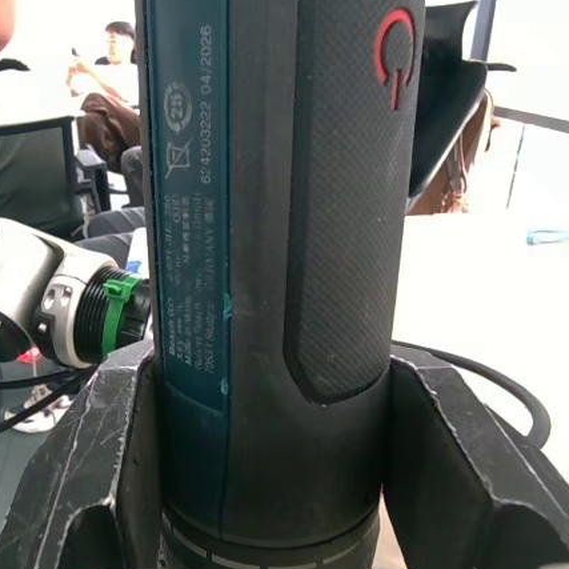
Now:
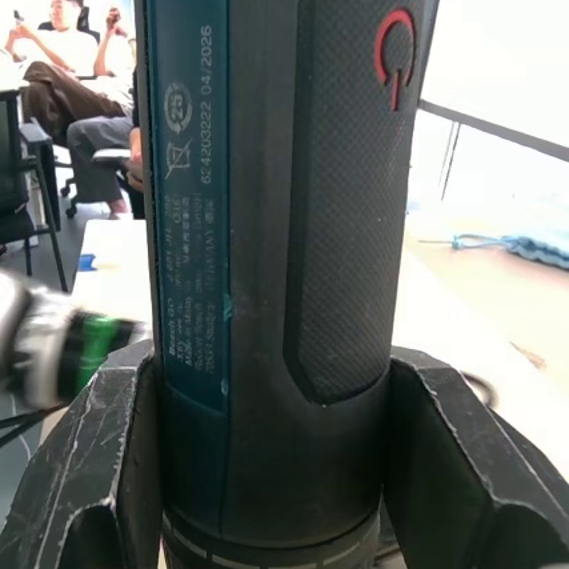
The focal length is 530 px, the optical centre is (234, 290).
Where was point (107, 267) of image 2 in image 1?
hidden
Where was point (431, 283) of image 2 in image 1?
[506, 279]
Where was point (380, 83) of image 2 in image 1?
on the gripper
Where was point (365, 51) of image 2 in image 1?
on the gripper
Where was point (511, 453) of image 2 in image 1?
on the gripper
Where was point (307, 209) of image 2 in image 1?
on the gripper
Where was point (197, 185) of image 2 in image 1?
on the gripper
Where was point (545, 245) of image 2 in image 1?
out of view
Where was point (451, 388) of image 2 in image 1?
on the gripper
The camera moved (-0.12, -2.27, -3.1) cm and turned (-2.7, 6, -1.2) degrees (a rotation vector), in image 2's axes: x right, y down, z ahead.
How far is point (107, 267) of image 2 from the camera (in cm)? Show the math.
Same point in image 1: hidden, so can't triangulate
Estimated depth ≈ 56.6 cm
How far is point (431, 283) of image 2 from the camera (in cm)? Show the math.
Same point in image 1: (506, 279)
Lens distortion: small
Without the rotation = (506, 279) rotated by (2.7, -6, 1.2) degrees = (440, 260)
Shift in y = 260 − 283 = -23 px
Pixels from centre = 260 − 290 = -30 px
Depth = (focal length × move down − pixels from centre × move ahead) / shift = (530 × (-2.27) − (-30) × (-3.1)) / (-23) = (-1203.1 − 93) / (-23) = -1296.1 / (-23) = 56.4 cm
